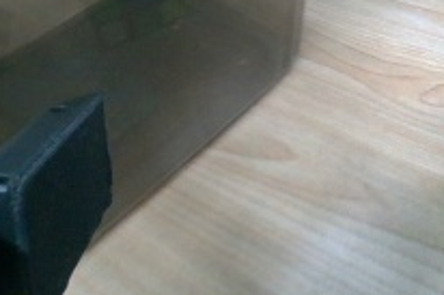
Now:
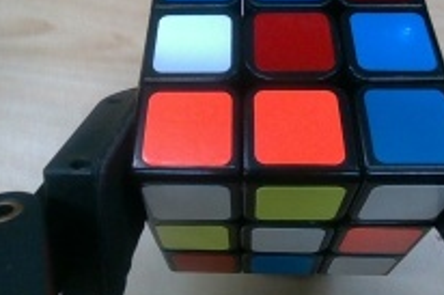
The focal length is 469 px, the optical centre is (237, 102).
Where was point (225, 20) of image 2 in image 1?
moved
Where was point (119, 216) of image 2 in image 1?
on the gripper
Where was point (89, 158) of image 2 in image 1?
on the gripper
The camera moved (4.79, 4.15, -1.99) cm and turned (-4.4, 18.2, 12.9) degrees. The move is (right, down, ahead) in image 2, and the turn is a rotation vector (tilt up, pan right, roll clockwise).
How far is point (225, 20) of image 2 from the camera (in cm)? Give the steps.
Match in image 1: it moved, so can't triangulate
Depth ≈ 8.7 cm
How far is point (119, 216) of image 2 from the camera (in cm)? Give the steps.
Match in image 1: it moves with the camera, so can't triangulate
Depth ≈ 7.4 cm
